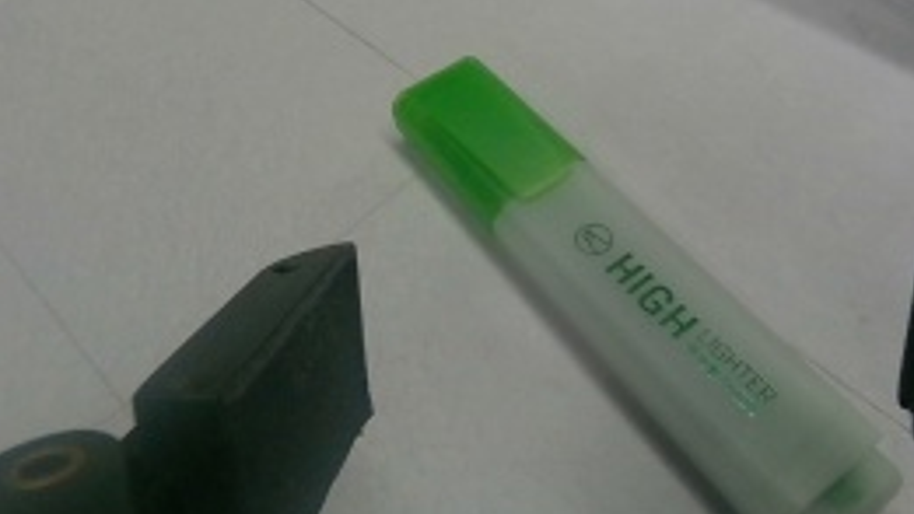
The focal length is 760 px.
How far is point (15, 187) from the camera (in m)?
0.173
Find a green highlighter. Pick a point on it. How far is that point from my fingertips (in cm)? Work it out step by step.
Where the fingertips would meet: pixel (626, 291), depth ~ 11.2 cm
Green highlighter: pixel (642, 309), depth ~ 13.4 cm
Forward = object depth - fingertip depth = 13.4 - 11.2 = 2.2 cm
Right of the fingertips ~ 0.5 cm
Down from the fingertips ~ 0.4 cm
Total distance = sqrt(forward**2 + right**2 + down**2) = sqrt(2.2**2 + 0.5**2 + 0.4**2) = 2.3 cm
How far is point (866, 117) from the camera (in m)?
0.177
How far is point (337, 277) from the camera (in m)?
0.088
